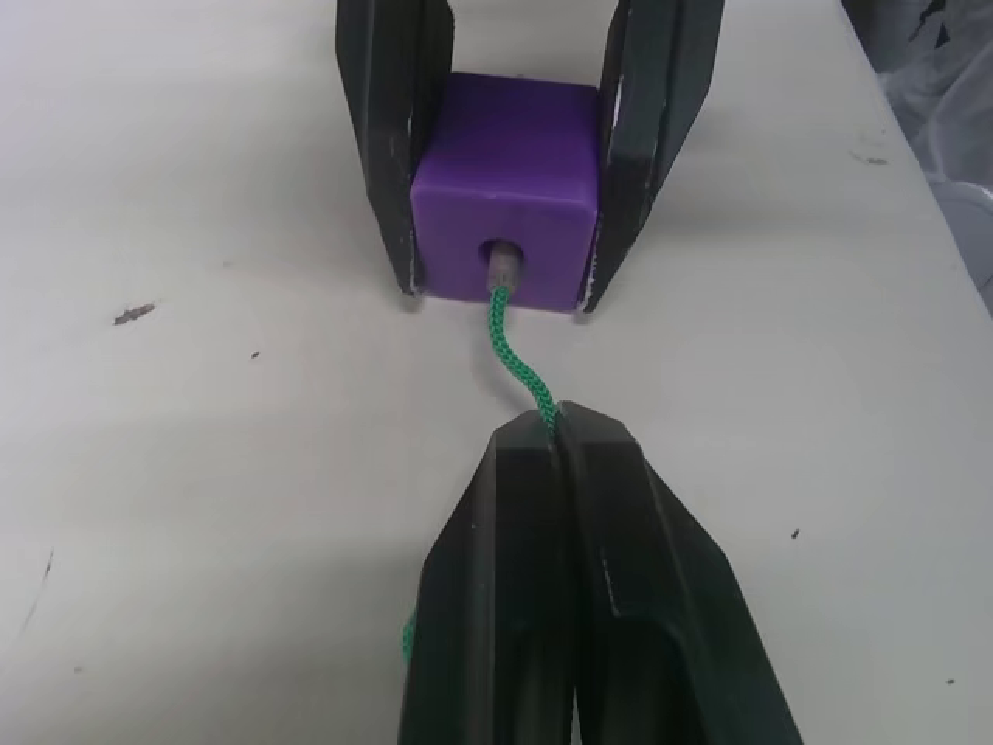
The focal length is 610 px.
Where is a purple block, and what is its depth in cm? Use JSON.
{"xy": [508, 169], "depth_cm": 9.7}
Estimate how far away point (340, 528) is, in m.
0.09
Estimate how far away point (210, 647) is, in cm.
8.6
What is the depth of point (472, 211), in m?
0.10
